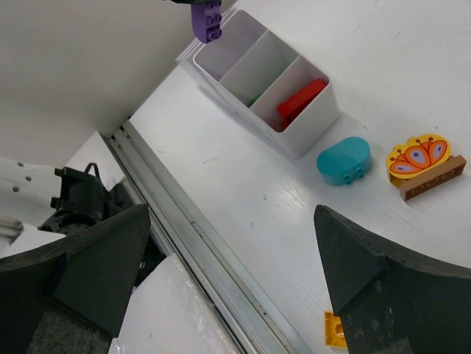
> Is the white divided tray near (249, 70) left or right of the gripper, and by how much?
13 mm to the right.
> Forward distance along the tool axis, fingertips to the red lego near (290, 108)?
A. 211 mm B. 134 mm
A.
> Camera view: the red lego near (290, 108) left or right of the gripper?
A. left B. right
B.
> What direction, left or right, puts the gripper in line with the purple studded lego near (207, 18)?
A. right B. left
B.
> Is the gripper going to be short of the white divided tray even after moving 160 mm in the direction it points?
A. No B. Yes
B.
